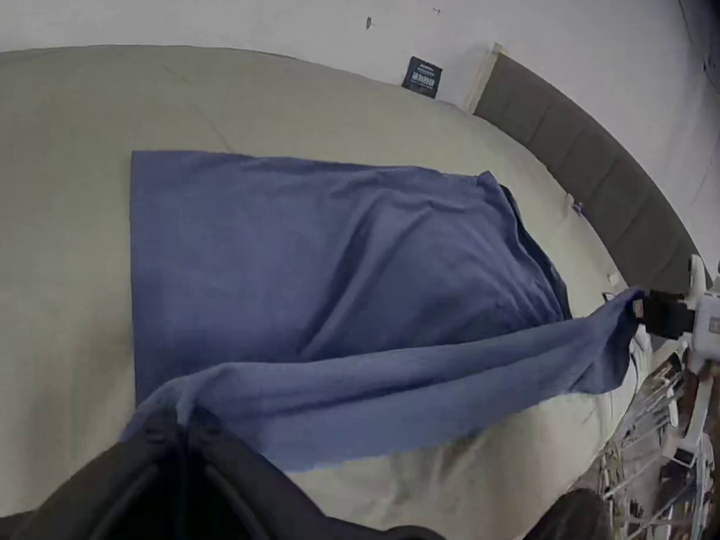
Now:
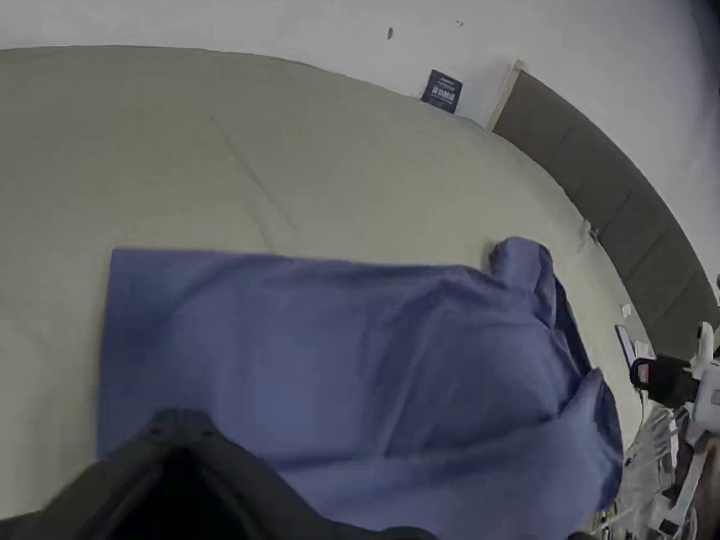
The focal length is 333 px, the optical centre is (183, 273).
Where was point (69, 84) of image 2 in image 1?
[60, 82]
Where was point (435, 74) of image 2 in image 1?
[414, 60]
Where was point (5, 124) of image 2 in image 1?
[1, 121]
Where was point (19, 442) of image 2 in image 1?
[34, 402]
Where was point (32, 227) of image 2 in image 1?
[36, 210]
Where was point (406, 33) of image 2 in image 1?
[383, 21]
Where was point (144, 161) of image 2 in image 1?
[137, 148]
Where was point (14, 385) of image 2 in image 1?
[27, 349]
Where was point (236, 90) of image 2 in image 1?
[220, 82]
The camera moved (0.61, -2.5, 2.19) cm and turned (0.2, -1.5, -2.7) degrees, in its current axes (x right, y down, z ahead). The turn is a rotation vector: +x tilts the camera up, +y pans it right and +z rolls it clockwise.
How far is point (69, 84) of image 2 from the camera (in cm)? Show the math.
In image 1: (60, 82)
Lens distortion: too large to triangulate
Depth: about 53.6 cm
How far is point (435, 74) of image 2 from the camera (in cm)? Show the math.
In image 1: (414, 60)
Lens distortion: too large to triangulate
Depth: about 83.0 cm
